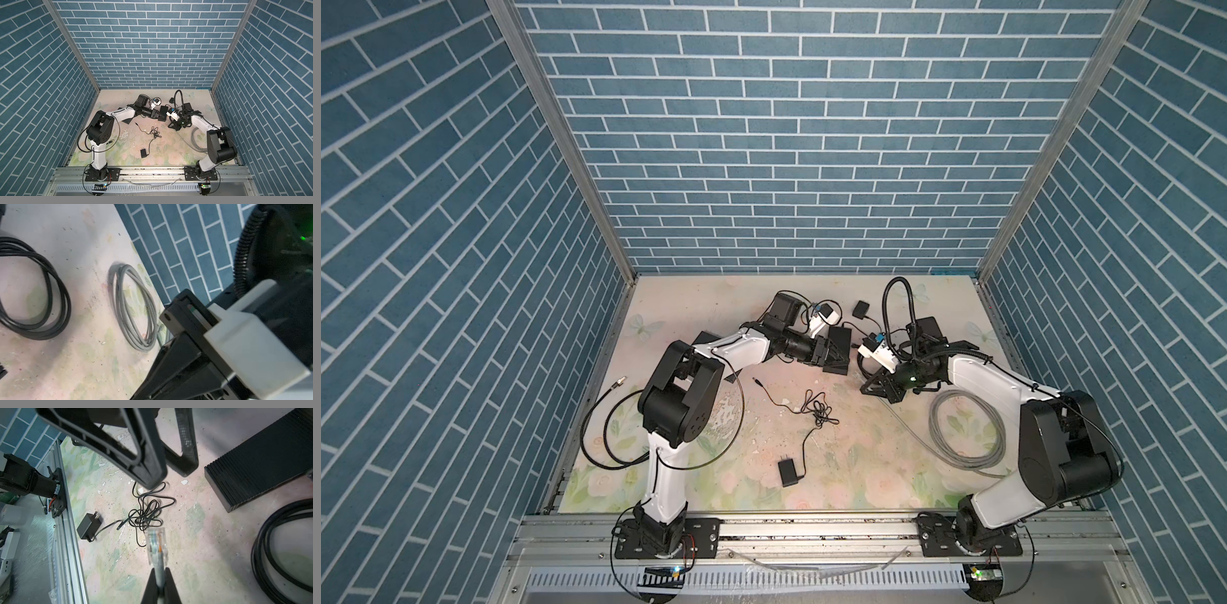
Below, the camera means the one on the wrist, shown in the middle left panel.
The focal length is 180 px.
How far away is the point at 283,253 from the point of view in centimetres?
15.1

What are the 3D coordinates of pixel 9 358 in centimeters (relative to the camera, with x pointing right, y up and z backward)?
(-14.2, -5.0, -14.4)

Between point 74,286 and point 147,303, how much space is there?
0.256 meters

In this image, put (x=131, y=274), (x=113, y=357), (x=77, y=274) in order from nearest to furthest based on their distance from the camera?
(x=77, y=274)
(x=113, y=357)
(x=131, y=274)

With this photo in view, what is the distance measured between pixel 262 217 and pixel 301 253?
0.038m

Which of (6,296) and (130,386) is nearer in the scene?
(6,296)

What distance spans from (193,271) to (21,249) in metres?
0.522

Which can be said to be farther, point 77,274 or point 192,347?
point 77,274

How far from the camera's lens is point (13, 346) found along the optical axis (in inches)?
5.95

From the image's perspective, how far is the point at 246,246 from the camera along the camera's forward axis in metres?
0.178

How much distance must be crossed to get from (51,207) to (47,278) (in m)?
0.116

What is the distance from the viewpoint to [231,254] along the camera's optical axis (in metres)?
0.598

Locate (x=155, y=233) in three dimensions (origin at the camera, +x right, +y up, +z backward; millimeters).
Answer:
(-12, 186, -579)

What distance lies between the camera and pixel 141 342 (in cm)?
38.4

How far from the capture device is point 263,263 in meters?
0.170

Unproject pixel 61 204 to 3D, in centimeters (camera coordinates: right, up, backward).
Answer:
(-15.5, 14.7, -28.2)

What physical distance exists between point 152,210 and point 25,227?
398mm

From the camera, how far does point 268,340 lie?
0.084m

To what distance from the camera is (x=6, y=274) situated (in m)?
0.166

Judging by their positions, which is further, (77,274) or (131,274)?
(131,274)

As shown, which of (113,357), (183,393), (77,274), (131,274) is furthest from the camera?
(131,274)

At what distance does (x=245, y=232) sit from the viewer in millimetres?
176

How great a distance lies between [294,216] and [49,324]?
0.755ft
